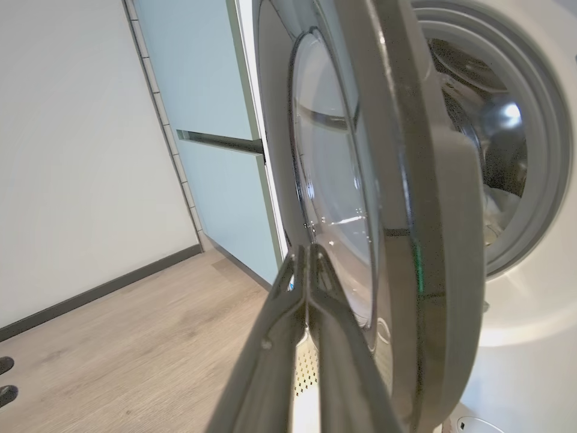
**how far is the white wall @ <34, 150> from the spot at pixel <94, 99> in real life
A rough figure will do. Spell it out.**
two hundred sixteen millimetres

**Are the camera and the spot at pixel <50, 370> separated by more than 440 millimetres? Write 1 for yes and 0 for no.**
1

